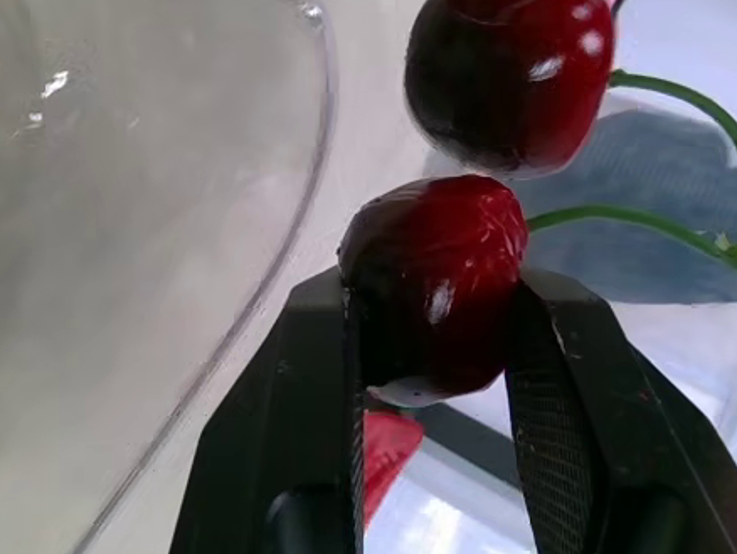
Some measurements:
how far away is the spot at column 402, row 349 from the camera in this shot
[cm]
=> Approx. 9 centimetres
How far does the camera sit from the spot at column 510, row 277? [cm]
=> Approx. 9 centimetres
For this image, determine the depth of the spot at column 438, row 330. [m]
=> Approx. 0.08 metres
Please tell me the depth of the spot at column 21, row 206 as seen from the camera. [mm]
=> Approx. 162 millimetres
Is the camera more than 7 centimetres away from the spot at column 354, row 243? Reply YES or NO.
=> YES
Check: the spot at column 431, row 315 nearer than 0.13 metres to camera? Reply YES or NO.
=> YES
